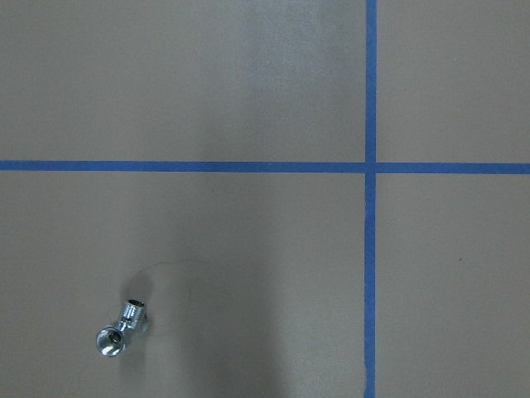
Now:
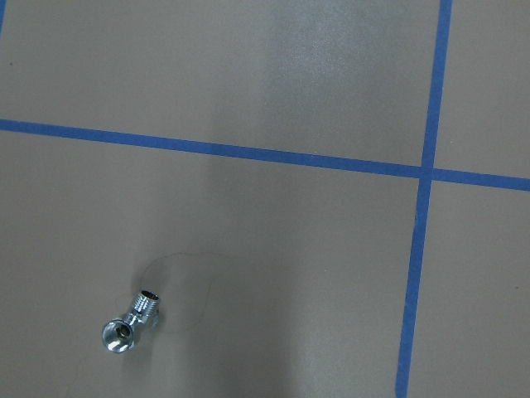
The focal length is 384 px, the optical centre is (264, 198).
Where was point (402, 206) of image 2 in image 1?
[353, 199]
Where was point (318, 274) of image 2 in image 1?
[285, 268]
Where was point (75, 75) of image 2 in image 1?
[50, 113]
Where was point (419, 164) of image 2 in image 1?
[363, 160]
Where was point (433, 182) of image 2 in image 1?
[377, 174]
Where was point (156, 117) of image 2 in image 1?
[126, 143]
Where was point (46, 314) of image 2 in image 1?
[46, 331]
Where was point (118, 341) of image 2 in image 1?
[111, 346]
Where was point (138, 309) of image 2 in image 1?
[127, 316]
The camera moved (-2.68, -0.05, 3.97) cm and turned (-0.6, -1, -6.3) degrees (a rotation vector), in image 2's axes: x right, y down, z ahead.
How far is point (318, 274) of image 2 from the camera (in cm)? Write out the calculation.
Same point in image 1: (285, 268)
Lens distortion: small
With the camera's turn undone = (285, 268) rotated by (0.6, 1, 6.3) degrees = (284, 266)
Disparity in x = 284 - 318 = -34 px
Pixels from centre = 284 - 264 = 20 px
Depth = (focal length * move right - pixels from centre * move ahead) / disparity = (384 * (-2.68) - 20 * 3.97) / (-34) = (-1029.12 - 79.4) / (-34) = -1108.52 / (-34) = 32.6 cm
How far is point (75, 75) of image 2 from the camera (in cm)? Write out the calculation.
Same point in image 1: (50, 113)
Lens distortion: small
With the camera's turn undone = (50, 113) rotated by (0.6, 1, 6.3) degrees = (69, 87)
Disparity in y = 87 - 75 = 12 px
Pixels from centre = 87 - 198 = -111 px
Depth = (focal length * move down - pixels from centre * move ahead) / disparity = (384 * (-0.05) - (-111) * 3.97) / 12 = (-19.2 - (-440.67)) / 12 = 421.47 / 12 = 35.1 cm
